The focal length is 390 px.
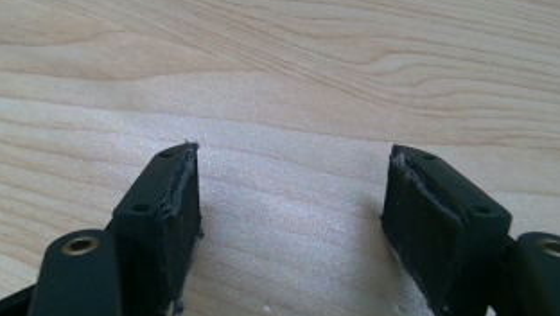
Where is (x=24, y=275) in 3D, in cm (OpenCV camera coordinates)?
(-6.7, 3.1, 9.8)

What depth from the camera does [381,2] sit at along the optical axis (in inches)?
6.15

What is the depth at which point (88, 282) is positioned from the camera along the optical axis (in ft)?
0.18

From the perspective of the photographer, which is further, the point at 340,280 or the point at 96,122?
the point at 96,122

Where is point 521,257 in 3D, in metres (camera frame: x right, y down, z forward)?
(0.039, 0.016, 0.065)

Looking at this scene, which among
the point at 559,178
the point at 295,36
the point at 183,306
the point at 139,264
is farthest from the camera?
the point at 295,36

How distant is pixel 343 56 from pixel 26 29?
4.66 inches

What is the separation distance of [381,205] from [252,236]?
0.04 metres

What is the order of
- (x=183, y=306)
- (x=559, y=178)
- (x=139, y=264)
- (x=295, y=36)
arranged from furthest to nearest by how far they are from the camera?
(x=295, y=36), (x=559, y=178), (x=183, y=306), (x=139, y=264)

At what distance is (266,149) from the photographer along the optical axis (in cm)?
12.0

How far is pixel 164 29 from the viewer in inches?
5.66

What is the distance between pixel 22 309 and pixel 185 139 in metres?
0.07

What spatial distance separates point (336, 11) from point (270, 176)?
0.250ft

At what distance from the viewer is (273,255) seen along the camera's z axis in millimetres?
104

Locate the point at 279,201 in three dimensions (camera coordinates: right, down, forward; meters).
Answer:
(0.000, 0.013, 0.112)

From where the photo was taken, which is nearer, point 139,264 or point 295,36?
point 139,264

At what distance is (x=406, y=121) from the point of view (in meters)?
0.13

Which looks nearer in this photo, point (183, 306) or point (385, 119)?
point (183, 306)

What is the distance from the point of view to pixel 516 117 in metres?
0.13

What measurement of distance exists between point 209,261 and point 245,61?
0.232 feet

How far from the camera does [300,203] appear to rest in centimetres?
11.2

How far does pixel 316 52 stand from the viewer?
141mm
